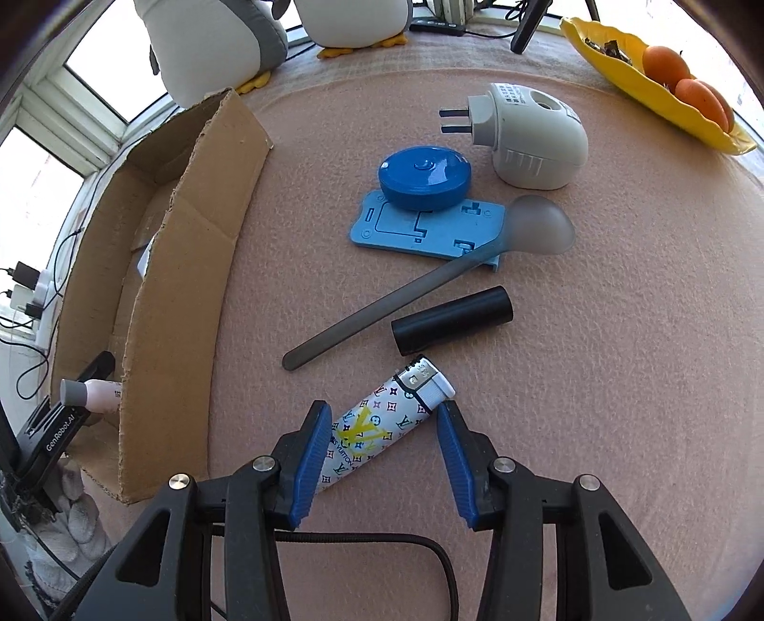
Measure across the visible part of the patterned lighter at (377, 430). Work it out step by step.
Actual size ≈ 2.3 cm
Endpoints: (357, 404), (389, 446)
Size in pixels = √((389 − 357)² + (446 − 404)²) = 53 px
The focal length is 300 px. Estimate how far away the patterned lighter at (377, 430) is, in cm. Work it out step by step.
Distance from the camera = focal length × actual size / size in pixels = 300 × 2.3 / 53 = 13.0 cm
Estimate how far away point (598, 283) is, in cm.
12.1
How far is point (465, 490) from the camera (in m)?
0.073
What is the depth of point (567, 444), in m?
0.109
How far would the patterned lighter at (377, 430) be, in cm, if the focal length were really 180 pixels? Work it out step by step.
Distance from the camera = focal length × actual size / size in pixels = 180 × 2.3 / 53 = 7.8 cm
